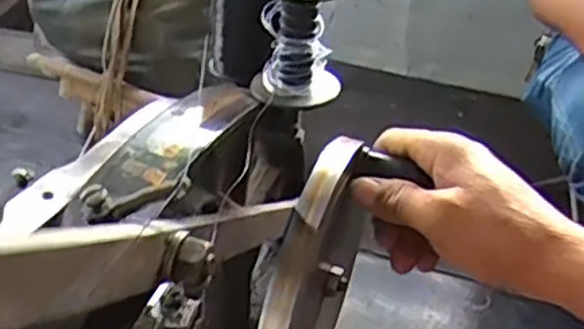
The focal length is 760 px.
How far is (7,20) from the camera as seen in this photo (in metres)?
1.44

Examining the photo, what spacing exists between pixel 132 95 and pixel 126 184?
0.73 metres

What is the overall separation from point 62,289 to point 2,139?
1.20 meters

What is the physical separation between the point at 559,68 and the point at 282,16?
644 millimetres

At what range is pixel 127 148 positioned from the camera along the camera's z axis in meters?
0.28

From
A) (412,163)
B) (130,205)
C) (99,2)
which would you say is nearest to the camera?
(130,205)

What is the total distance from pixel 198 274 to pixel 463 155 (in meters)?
0.22

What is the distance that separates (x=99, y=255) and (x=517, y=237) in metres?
0.26

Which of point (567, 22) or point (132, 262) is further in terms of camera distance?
point (567, 22)

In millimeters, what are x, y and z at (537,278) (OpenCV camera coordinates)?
(127, 59, 402)

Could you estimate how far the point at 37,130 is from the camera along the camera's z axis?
1.33m

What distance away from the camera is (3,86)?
1.35 m

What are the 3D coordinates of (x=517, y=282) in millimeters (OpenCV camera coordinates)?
(118, 62, 408)

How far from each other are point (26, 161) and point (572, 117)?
2.937ft

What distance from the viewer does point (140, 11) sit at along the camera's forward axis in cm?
91.5

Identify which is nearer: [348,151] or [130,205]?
[130,205]

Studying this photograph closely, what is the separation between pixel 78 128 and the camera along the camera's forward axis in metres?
1.29

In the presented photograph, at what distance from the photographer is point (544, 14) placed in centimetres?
82.1

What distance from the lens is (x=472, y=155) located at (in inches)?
16.70

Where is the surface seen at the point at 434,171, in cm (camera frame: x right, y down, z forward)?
(8.1, 0.4, 43.6)

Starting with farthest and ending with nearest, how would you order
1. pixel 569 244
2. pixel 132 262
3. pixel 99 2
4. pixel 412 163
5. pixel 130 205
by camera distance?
pixel 99 2
pixel 412 163
pixel 569 244
pixel 130 205
pixel 132 262

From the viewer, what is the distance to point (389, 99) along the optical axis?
4.982 feet

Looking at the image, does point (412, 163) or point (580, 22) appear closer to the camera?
point (412, 163)
